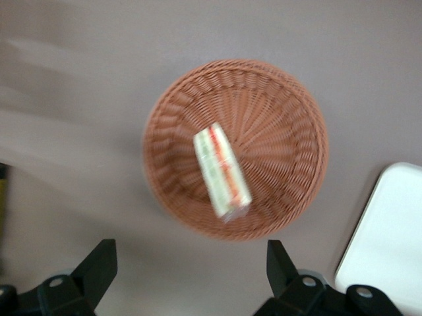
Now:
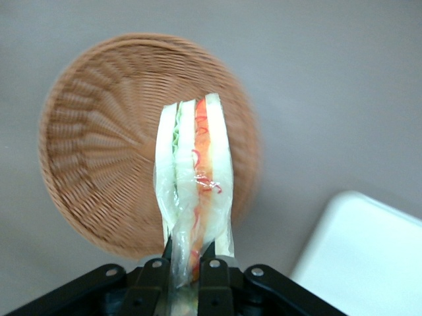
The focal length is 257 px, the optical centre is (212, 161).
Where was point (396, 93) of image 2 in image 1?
out of view
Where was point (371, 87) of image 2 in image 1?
[402, 77]
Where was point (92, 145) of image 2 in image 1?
[179, 154]
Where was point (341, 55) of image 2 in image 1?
[376, 55]
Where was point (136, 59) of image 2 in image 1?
[214, 80]
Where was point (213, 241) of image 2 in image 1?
moved
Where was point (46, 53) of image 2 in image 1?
[126, 82]
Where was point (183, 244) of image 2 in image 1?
moved
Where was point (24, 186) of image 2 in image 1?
[120, 196]
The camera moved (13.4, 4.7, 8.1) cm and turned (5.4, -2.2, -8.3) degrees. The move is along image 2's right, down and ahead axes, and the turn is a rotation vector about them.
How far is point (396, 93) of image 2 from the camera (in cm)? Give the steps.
Same point in image 1: out of view, so can't triangulate
Estimated depth ~ 33.5 cm
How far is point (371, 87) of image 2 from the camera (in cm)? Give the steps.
Same point in image 1: (402, 77)
Lens distortion: small
Without the rotation = (402, 77) rotated by (-5.4, 2.2, 8.3) degrees = (422, 130)
Parallax in x = 422 - 371 = 51 px
Pixels from centre = 422 - 212 = 210 px
Depth = (focal length * move right - pixels from centre * move ahead) / parallax = (257 * 13.4 - 210 * 8.1) / 51 = (3443.8 - 1701) / 51 = 1742.8 / 51 = 34.2 cm
